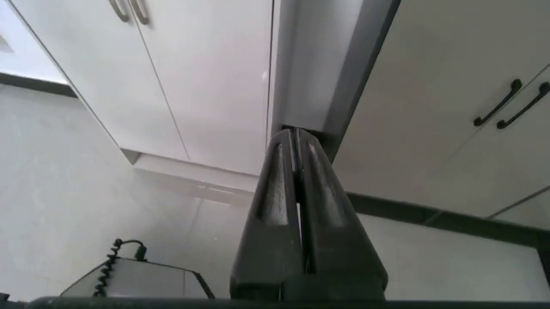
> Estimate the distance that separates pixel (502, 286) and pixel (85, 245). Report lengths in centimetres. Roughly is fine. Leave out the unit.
151
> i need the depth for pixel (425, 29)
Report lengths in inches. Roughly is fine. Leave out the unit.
19
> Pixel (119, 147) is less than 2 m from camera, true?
Yes
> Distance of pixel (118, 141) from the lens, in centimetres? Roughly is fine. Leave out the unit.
117
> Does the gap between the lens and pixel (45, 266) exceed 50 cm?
Yes
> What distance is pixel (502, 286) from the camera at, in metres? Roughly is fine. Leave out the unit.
1.01
